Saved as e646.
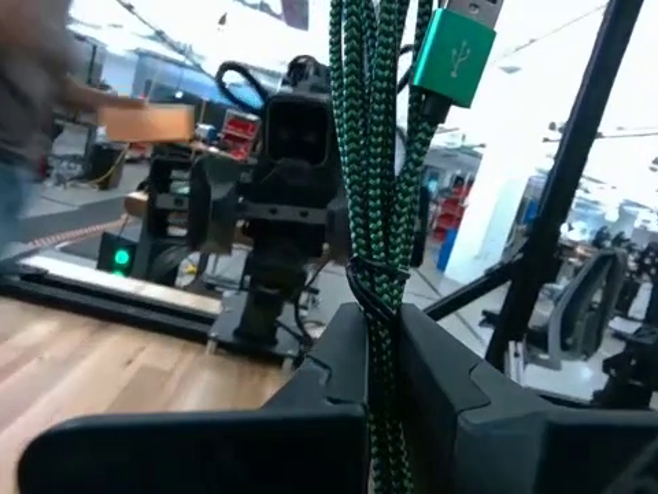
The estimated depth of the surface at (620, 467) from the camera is 3.5 centimeters.
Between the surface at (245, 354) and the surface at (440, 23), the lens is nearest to the surface at (440, 23).
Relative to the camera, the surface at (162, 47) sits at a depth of 499.4 centimeters.
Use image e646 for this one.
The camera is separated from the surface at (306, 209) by 29.9 centimeters.
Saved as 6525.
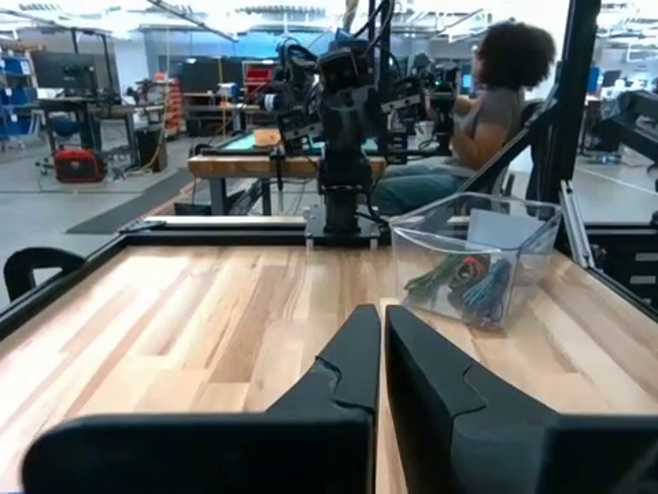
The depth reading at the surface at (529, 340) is 46.3 centimeters.
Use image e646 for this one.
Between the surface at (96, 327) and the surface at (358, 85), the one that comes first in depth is the surface at (358, 85).
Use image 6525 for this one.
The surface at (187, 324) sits 51.4 centimeters from the camera.
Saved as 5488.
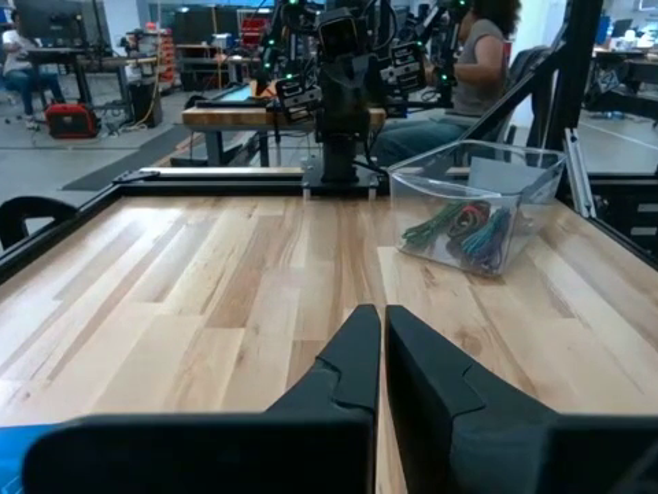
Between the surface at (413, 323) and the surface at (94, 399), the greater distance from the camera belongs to the surface at (94, 399).
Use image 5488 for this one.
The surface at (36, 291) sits 47.2 centimeters from the camera.
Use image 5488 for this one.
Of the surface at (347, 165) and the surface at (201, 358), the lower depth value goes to the surface at (201, 358).
